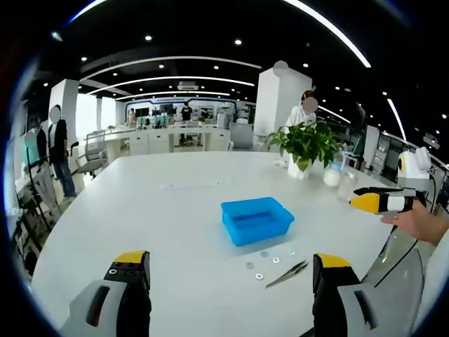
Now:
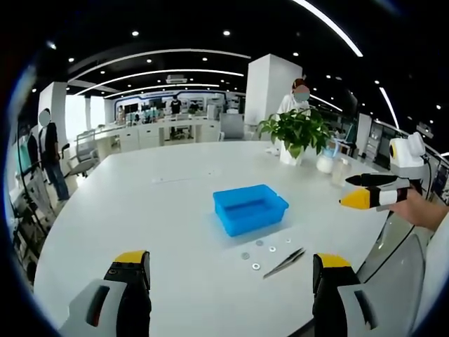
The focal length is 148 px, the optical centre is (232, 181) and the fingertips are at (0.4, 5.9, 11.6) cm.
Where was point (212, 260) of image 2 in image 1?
[217, 268]
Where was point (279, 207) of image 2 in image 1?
[285, 220]
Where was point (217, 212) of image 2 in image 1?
[224, 222]
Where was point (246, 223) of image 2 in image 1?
[252, 234]
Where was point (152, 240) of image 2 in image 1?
[157, 243]
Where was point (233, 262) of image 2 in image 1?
[238, 271]
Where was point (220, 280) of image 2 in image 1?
[224, 288]
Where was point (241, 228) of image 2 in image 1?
[247, 238]
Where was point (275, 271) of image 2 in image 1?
[277, 282]
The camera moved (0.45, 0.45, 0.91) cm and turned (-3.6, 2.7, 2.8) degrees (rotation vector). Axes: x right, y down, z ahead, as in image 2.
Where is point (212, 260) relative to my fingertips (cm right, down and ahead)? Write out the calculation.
In image 1: (217, 268)
Lens distortion: too large to triangulate
Estimated depth ≈ 26.6 cm
Right of the camera ≈ -3.9 cm
Down from the camera ≈ 15.8 cm
From the fingertips = (right, down, depth) - fingertips = (-3.9, 15.8, 26.6) - (0.4, 5.9, 11.6) = (-4.3, 9.9, 15.0) cm
Between the fingers? no
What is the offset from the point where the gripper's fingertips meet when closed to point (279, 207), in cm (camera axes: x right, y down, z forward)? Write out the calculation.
In image 1: (285, 220)
Lens distortion: small
Corrected for the turn = (285, 220) rotated by (3.6, -2.7, -2.8) degrees = (278, 207)
Disparity in x = 278 - 279 = -1 px, too small to triangulate
Estimated depth ≈ 35.3 cm
Right of the camera ≈ 11.7 cm
Down from the camera ≈ 6.5 cm
From the fingertips = (right, down, depth) - fingertips = (11.7, 6.5, 35.3) - (0.4, 5.9, 11.6) = (11.3, 0.6, 23.7) cm
Between the fingers? no
